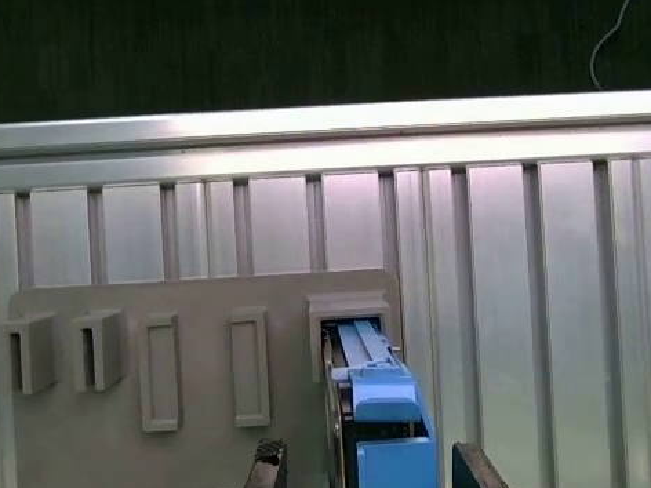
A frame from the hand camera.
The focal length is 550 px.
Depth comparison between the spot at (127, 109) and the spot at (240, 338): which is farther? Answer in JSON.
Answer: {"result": "spot at (127, 109)"}
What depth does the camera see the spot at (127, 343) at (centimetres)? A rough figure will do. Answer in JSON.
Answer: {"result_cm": 29}
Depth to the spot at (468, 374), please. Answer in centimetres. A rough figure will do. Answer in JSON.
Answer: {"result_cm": 30}
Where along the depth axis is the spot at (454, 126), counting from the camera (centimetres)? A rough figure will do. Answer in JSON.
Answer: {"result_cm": 30}
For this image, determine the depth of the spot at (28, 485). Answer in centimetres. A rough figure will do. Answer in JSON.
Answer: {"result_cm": 29}
